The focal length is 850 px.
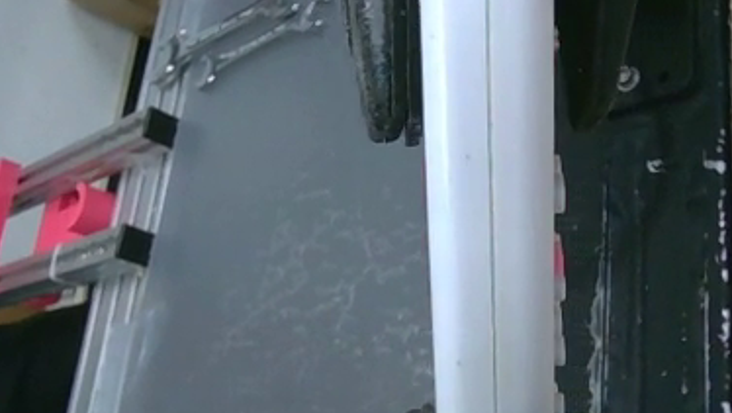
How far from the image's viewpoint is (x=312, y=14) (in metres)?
0.67

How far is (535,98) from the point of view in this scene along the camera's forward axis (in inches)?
4.05

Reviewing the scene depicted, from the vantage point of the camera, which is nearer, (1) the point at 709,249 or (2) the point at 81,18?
(1) the point at 709,249

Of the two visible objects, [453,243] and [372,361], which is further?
[372,361]

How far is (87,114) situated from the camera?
112.15 inches

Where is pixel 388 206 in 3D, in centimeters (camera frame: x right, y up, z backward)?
(1.6, 0.0, -53.1)

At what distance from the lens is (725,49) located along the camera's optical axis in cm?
38.6

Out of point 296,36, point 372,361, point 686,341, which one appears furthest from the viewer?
point 296,36

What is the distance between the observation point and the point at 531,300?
107 millimetres

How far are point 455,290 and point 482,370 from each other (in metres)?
0.01

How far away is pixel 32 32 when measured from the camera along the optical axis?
9.119 feet

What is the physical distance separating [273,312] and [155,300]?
0.17 m

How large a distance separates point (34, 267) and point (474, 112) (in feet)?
2.73

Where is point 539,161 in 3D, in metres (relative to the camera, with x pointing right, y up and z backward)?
(0.022, 0.006, -0.104)

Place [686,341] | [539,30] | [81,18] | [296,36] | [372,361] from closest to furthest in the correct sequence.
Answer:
[539,30]
[686,341]
[372,361]
[296,36]
[81,18]

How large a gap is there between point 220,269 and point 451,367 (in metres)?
0.56

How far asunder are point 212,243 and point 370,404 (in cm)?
24.3

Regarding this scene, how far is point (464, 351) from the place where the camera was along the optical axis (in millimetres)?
109

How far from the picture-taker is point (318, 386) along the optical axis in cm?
52.6

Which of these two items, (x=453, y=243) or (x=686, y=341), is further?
(x=686, y=341)

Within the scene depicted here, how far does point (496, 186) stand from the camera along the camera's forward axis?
10.4cm

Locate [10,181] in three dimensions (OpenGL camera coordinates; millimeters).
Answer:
(-370, 26, -981)

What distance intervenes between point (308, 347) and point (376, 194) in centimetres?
10.5
